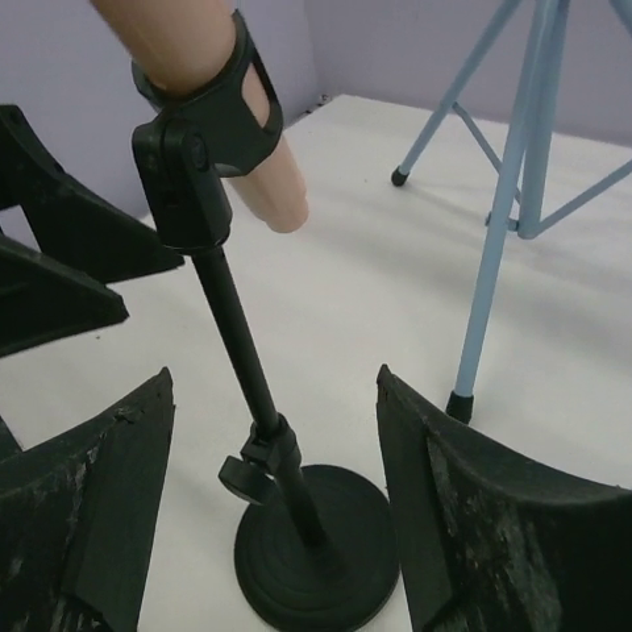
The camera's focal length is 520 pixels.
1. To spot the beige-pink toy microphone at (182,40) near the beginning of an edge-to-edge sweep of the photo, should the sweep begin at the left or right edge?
left
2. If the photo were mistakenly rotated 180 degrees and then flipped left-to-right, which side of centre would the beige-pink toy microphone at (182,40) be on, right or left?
left
